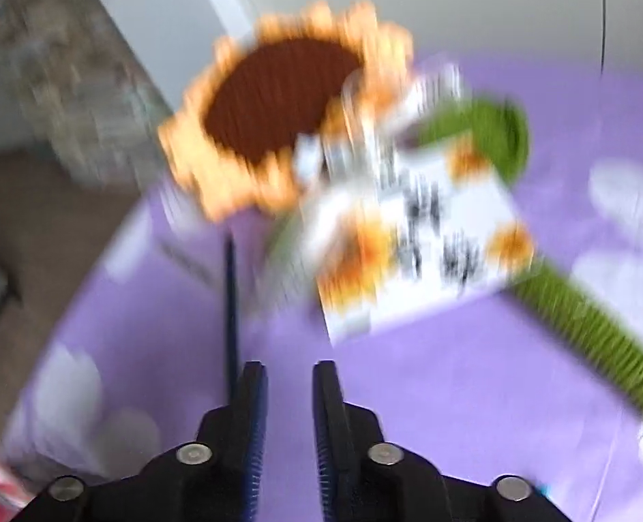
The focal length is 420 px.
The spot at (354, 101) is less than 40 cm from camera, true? yes
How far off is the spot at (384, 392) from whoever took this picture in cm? 19.6 cm
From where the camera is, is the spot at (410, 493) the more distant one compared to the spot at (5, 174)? no
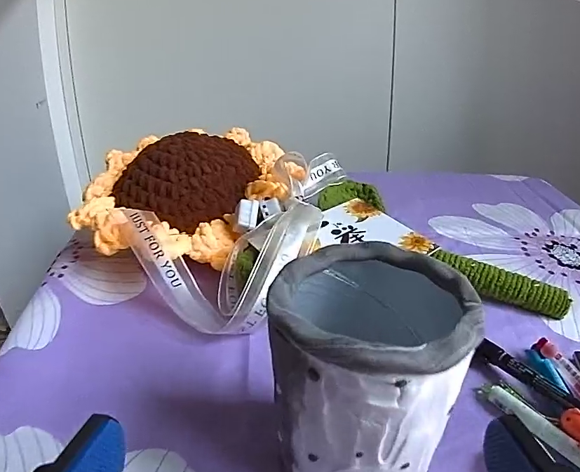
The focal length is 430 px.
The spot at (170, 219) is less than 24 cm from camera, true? no
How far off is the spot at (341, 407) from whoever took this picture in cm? 12.0 cm
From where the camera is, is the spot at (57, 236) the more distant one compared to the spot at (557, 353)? yes
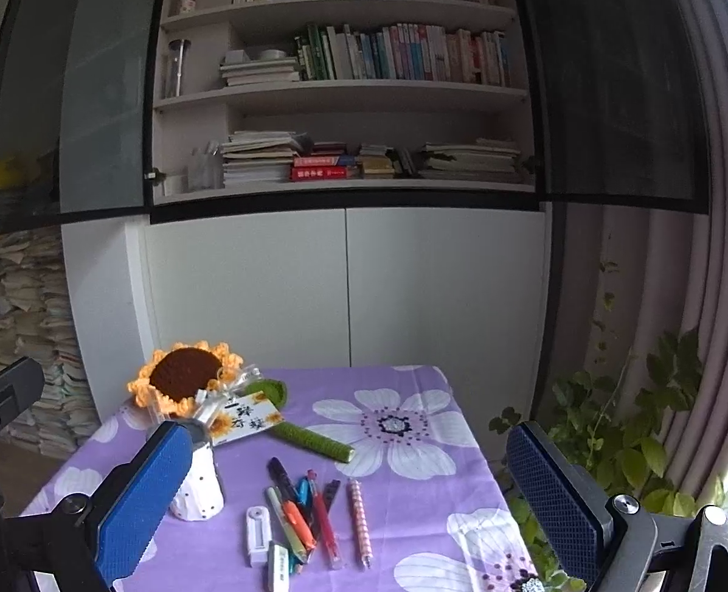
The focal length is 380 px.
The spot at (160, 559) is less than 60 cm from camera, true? yes
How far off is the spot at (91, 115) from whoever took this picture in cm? 57.0 cm
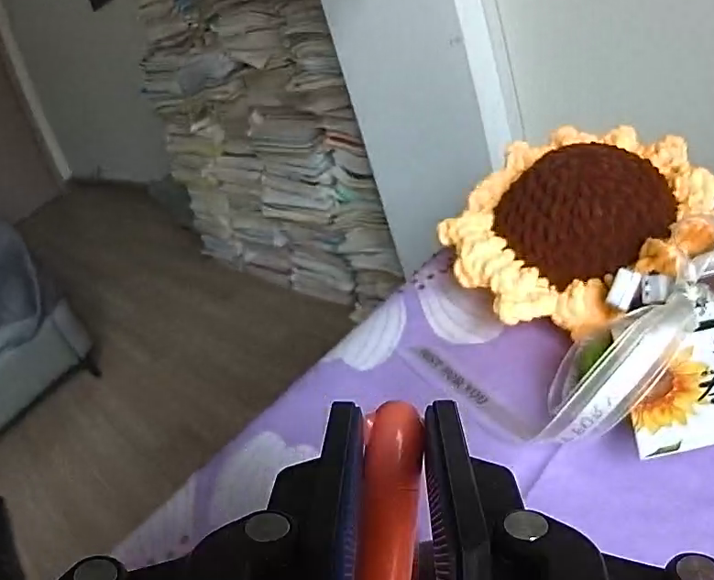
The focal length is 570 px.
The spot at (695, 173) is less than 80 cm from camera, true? yes
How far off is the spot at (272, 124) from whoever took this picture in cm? 116.5 cm
